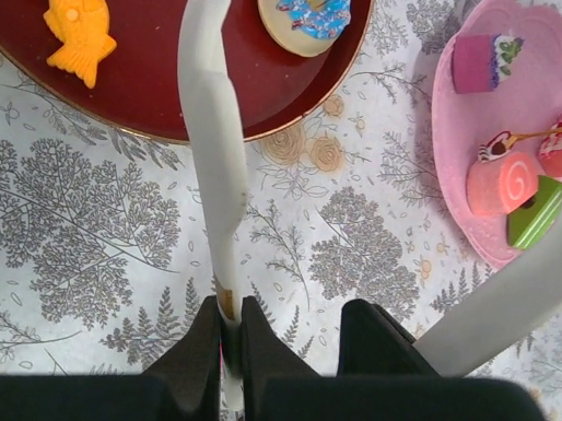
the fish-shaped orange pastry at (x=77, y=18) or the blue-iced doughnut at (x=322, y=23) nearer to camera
That would be the fish-shaped orange pastry.

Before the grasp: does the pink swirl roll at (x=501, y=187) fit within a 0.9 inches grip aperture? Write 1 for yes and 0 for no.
0

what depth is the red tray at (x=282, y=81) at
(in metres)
0.344 metres from the camera.

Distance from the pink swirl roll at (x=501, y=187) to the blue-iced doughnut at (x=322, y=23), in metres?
Around 0.215 metres.

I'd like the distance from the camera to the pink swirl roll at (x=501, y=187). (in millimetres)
About 404 millimetres.

